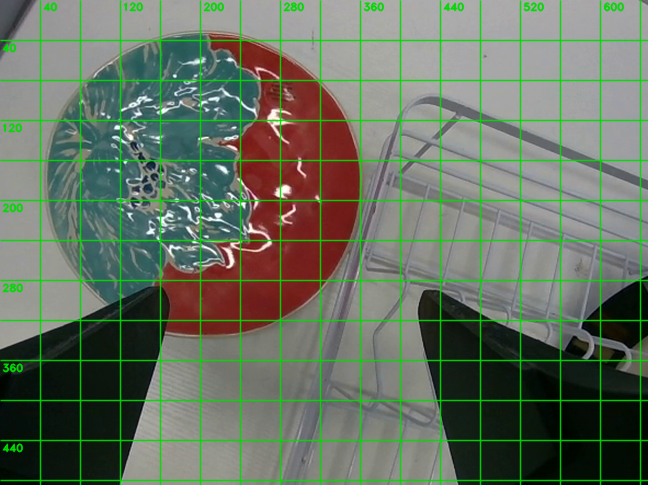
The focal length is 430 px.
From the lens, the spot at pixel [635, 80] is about 39 centimetres away.
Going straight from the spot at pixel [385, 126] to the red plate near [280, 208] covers 11 centimetres.
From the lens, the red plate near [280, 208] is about 31 centimetres away.
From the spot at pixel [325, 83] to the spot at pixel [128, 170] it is 16 centimetres.
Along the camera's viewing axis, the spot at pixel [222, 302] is 29 centimetres out.
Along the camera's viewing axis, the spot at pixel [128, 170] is 29 centimetres out.
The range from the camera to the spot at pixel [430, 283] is 34 centimetres.
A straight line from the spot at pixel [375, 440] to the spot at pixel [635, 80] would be 39 centimetres long.
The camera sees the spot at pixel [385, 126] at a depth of 34 centimetres.
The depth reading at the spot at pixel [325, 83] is 34 centimetres.
